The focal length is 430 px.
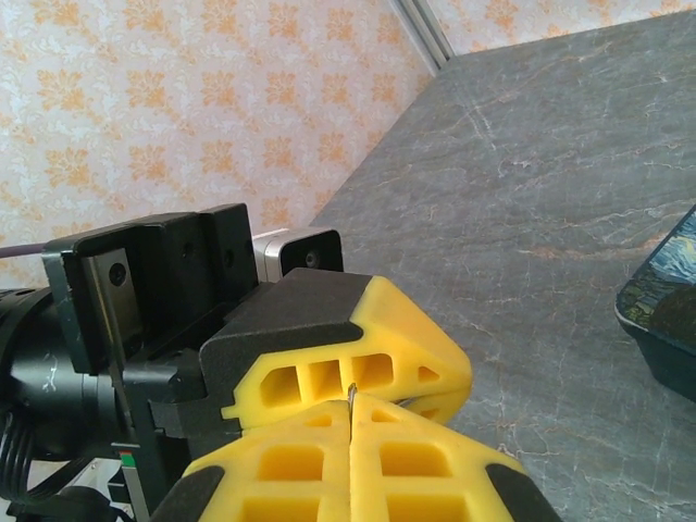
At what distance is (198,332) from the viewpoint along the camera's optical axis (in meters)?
0.123

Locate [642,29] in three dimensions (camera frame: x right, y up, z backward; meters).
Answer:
(0.310, 0.244, -0.451)

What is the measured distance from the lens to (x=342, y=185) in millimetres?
737

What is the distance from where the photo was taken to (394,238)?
499 millimetres

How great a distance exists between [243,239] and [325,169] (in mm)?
581

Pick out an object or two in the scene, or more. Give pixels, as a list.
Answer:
- key (353,397)

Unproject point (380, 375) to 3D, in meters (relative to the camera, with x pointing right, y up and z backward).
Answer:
(0.007, -0.031, -0.110)

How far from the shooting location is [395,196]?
21.88 inches

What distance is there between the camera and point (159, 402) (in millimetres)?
102

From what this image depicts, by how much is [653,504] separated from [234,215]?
9.93 inches

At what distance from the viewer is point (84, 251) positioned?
10.4 cm

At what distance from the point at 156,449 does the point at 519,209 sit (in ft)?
1.233

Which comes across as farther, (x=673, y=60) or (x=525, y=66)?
(x=525, y=66)

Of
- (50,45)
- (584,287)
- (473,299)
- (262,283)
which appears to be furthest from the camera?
(50,45)

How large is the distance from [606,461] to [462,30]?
661mm

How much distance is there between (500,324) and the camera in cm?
33.9

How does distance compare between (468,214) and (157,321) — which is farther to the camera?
(468,214)

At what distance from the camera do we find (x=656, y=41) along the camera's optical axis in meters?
0.427
